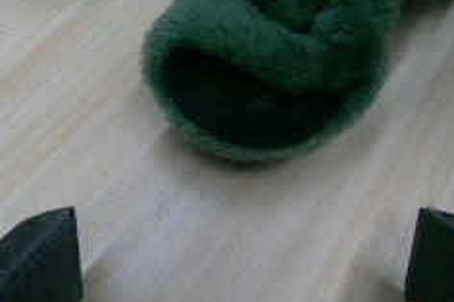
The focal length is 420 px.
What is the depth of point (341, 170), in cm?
12.0
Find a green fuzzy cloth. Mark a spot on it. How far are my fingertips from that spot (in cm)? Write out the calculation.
Where the fingertips would meet: at (243, 233), depth ≈ 11.4 cm
Green fuzzy cloth: at (266, 49), depth ≈ 9.9 cm
Forward = object depth − fingertip depth = 9.9 − 11.4 = -1.5 cm
Right of the fingertips ≈ 0.4 cm
Down from the fingertips ≈ -4.5 cm
Straight-line distance = √(forward² + right² + down²) = √((-1.5)² + 0.4² + (-4.5)²) = 4.8 cm
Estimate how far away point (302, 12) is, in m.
0.104
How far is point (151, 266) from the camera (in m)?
0.107
